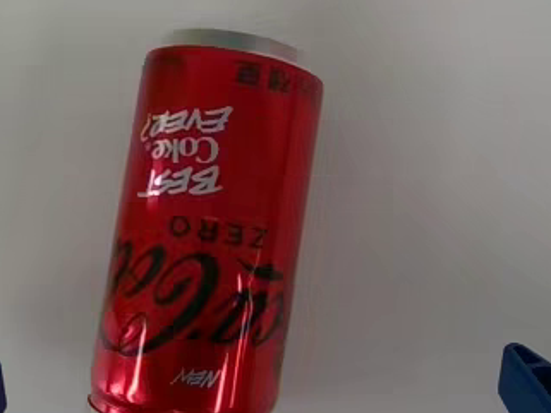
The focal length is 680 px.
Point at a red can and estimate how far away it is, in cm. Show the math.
Pixel: (205, 239)
Edge pixels: (117, 229), (297, 258)
Span in the image = √((297 - 117)² + (258 - 229)²) = 182 px
Actual span ≈ 4.9 cm
Distance from the camera = focal length × actual span / span in the image = 680 × 4.9 / 182 = 18.3 cm
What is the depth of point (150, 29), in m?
0.229
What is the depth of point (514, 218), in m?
0.214
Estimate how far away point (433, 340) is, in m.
0.212
